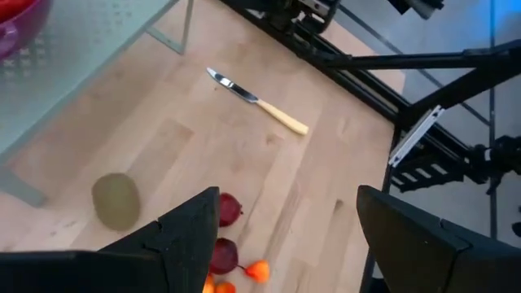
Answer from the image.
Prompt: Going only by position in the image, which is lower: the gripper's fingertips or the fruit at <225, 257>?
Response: the fruit at <225, 257>

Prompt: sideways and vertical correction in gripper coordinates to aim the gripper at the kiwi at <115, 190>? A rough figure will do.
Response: 19 cm left, then 10 cm down

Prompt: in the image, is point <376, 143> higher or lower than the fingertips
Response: higher

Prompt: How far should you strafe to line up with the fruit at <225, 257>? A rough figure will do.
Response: 6 cm left

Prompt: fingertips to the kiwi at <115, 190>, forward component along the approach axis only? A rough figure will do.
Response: 18 cm

